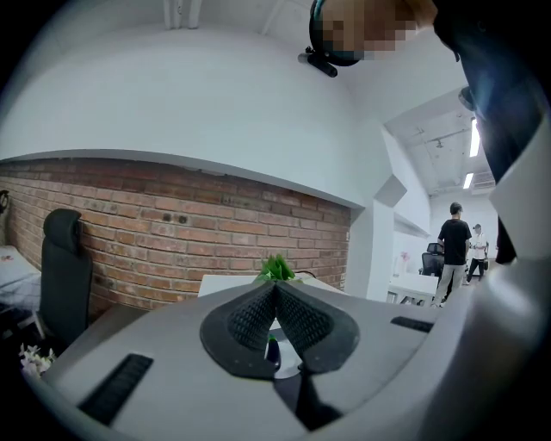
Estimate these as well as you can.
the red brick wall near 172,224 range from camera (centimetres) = 46.9
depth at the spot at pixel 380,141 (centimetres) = 70.5
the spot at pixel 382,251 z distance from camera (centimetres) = 78.8
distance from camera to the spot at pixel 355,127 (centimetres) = 90.7
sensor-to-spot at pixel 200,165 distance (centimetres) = 46.2
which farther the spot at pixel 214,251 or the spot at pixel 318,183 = spot at pixel 318,183
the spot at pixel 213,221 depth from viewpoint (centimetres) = 54.2
